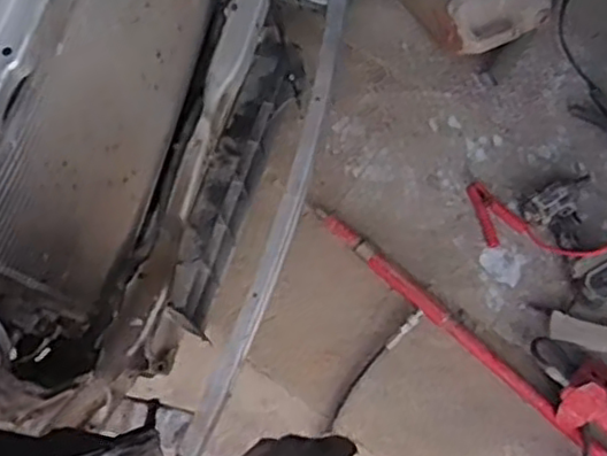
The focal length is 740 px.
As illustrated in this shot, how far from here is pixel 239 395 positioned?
1412 millimetres

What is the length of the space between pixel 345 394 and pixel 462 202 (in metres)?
0.454

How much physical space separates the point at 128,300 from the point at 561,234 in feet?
2.808

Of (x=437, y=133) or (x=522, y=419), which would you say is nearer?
(x=522, y=419)

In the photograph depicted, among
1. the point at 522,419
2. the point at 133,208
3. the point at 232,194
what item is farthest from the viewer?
the point at 522,419

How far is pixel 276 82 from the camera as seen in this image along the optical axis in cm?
126.4

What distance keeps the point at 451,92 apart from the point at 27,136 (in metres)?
1.071

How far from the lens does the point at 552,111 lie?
157.9cm

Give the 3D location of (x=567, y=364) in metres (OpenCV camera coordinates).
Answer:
(0.488, 0.254, 1.349)

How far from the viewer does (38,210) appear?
0.805 meters

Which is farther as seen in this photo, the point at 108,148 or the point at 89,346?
the point at 89,346

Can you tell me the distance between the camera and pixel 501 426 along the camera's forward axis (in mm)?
1349

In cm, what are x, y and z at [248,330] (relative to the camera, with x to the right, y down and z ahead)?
(-8.1, 15.4, 114.2)

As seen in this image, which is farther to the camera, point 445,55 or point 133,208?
point 445,55

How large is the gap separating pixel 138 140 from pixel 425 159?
2.429 feet

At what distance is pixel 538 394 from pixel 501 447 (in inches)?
4.58

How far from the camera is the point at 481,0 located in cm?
149.0

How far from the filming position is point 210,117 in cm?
108.3

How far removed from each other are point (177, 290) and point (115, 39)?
38.8 cm

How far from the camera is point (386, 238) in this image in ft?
4.901

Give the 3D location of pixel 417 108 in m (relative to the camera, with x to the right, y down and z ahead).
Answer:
(0.251, -0.263, 1.603)

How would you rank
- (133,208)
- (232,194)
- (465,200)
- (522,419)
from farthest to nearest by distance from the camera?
(465,200) → (522,419) → (232,194) → (133,208)

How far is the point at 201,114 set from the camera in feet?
3.550
